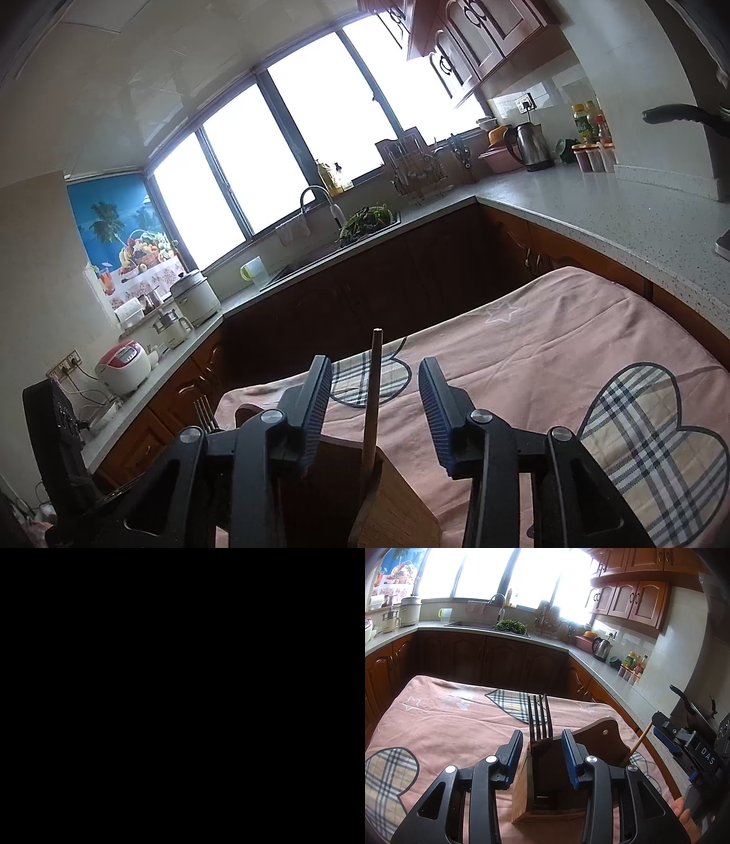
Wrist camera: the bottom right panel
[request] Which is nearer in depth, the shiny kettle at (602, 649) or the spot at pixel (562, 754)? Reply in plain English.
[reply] Going with the spot at pixel (562, 754).
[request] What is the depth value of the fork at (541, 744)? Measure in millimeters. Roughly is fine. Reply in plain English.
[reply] It's 124 millimetres away.
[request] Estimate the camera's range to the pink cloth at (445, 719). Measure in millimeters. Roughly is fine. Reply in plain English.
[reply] The depth is 268 millimetres.
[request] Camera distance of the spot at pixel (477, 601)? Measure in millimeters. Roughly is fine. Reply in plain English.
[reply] 1191 millimetres or so.
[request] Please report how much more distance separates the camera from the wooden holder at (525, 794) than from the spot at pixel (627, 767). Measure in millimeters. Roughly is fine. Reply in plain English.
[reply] Close to 33 millimetres.
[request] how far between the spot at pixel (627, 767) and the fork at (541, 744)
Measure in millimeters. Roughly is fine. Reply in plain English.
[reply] Approximately 78 millimetres.
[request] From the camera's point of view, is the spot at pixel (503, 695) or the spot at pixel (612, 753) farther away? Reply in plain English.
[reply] That would be the spot at pixel (503, 695).
